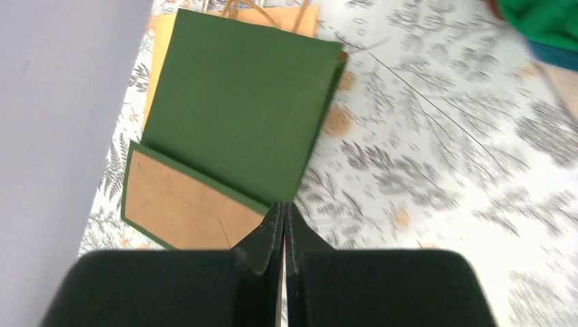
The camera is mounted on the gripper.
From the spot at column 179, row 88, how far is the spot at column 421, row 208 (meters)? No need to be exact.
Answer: 0.28 meters
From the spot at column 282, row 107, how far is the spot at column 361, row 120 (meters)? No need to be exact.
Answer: 0.08 meters
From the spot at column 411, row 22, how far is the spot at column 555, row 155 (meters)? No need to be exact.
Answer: 0.16 meters
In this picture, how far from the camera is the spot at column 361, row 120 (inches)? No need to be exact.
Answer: 11 inches
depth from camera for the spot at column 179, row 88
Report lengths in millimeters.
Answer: 334 millimeters
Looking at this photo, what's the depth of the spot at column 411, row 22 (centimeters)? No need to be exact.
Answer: 26 centimeters
